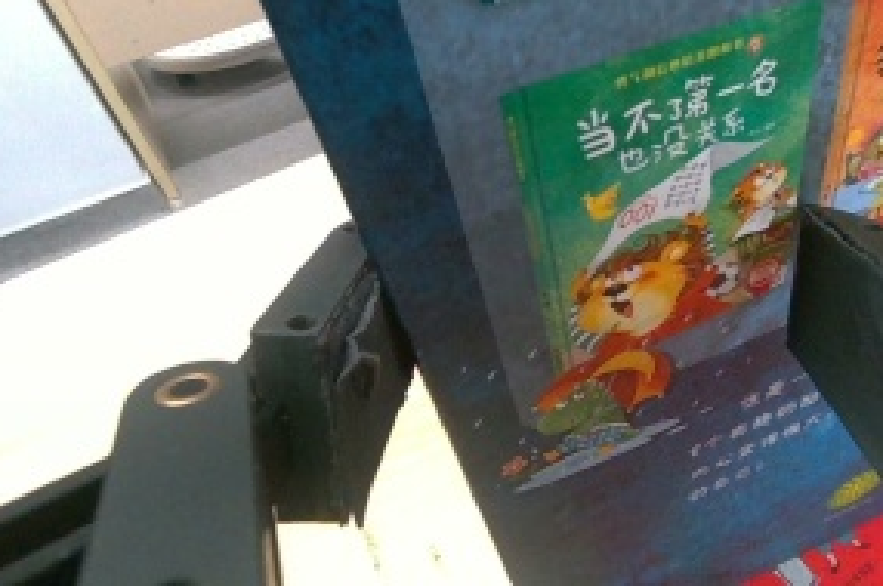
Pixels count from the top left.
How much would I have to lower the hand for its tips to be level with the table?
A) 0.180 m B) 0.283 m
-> A
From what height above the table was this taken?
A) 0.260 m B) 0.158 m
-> A
